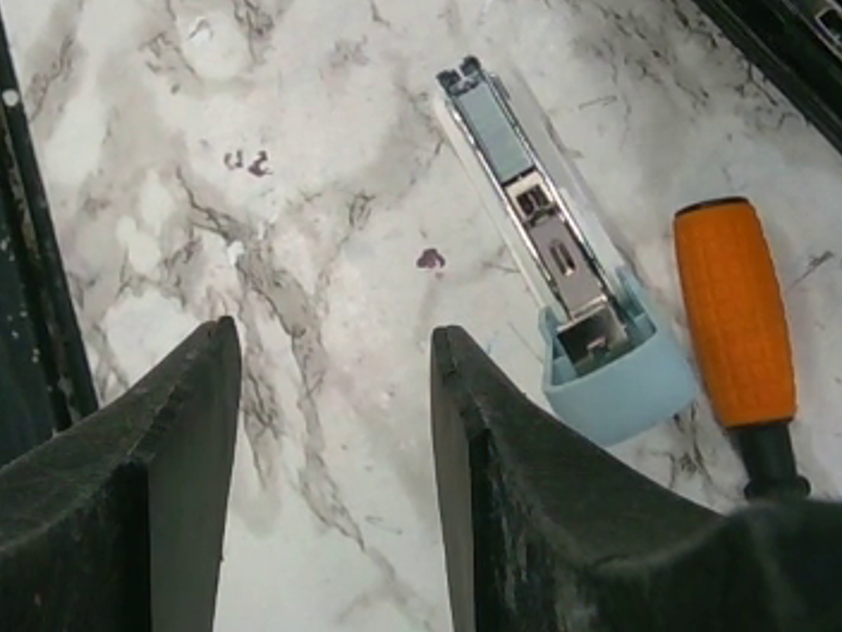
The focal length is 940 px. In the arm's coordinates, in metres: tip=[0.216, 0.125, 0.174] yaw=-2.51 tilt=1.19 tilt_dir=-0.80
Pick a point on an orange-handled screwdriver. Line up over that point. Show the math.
Orange-handled screwdriver: pixel (733, 298)
Going straight down, the gripper lands at: (525, 431)
Offset right in the picture ≈ 0.065 m
Offset up in the picture ≈ 0.032 m
Picture right, in the arm's axes = (cos(yaw), sin(yaw)) = (cos(-2.51), sin(-2.51)) = (-0.807, -0.590)
Picture up, in the arm's axes = (-sin(yaw), cos(yaw)) = (0.590, -0.807)
Move = offset right * picture right + offset up * picture up = 0.065 * (-0.807, -0.590) + 0.032 * (0.590, -0.807) = (-0.034, -0.064) m
New position = tip + move = (0.216, 0.125) + (-0.034, -0.064) = (0.182, 0.061) m
Distance to move = sqrt((-0.034)^2 + (-0.064)^2) = 0.072 m
Lined up to begin with (within 0.02 m)? 0.072 >= 0.02, so no
